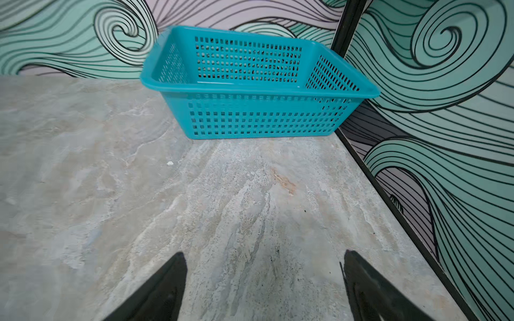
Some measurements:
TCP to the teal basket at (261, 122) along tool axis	230 millimeters
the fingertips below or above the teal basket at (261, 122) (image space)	below
